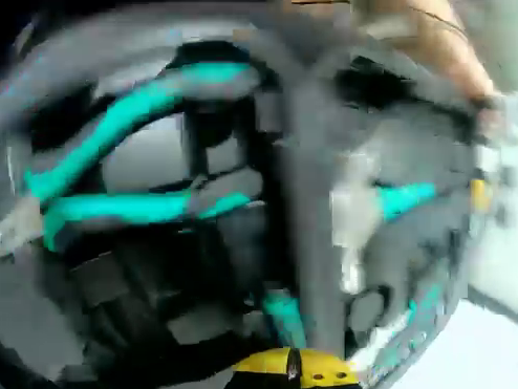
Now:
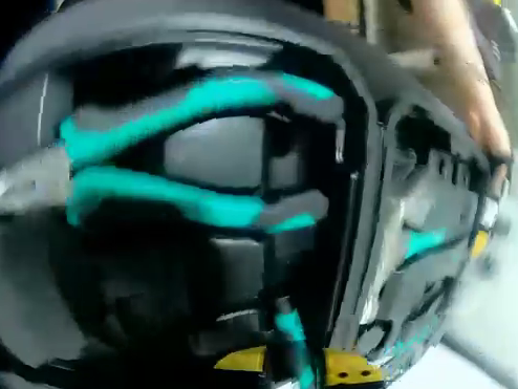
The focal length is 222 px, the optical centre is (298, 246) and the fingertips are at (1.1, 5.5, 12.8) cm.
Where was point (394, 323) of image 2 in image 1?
[393, 286]
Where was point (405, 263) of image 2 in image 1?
[386, 222]
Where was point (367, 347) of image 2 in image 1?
[369, 315]
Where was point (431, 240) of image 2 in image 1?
[415, 194]
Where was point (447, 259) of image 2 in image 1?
[443, 212]
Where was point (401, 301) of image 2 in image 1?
[394, 262]
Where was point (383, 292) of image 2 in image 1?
[368, 255]
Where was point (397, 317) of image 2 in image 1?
[395, 279]
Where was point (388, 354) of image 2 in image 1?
[402, 318]
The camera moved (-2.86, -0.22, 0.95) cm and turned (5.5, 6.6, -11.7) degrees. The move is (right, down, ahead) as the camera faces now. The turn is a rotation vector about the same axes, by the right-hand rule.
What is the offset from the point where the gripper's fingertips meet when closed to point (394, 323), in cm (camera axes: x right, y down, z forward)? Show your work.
In image 1: (393, 286)
Lens distortion: too large to triangulate
Estimated depth: about 16.3 cm
Right of the camera: about 8.0 cm
Down from the camera: about 6.4 cm
From the fingertips = (right, down, depth) - fingertips = (8.0, 6.4, 16.3) - (1.1, 5.5, 12.8) = (6.9, 0.9, 3.5) cm
Between the fingers? no
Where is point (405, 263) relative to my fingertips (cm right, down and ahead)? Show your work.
In image 1: (386, 222)
Lens distortion: small
Corrected for the turn = (386, 222) rotated by (-5.5, -6.6, 11.7) degrees = (358, 259)
Shift in x = 358 - 405 = -47 px
Pixels from centre = 358 - 298 = 60 px
Depth = (focal length * move right - pixels from centre * move ahead) / shift = (222 * (-2.86) - 60 * 0.95) / (-47) = (-634.92 - 57) / (-47) = -691.92 / (-47) = 14.7 cm
Right of the camera: about 7.7 cm
Down from the camera: about 1.2 cm
From the fingertips = (right, down, depth) - fingertips = (7.7, 1.2, 14.7) - (1.1, 5.5, 12.8) = (6.6, -4.3, 1.9) cm
Between the fingers? no
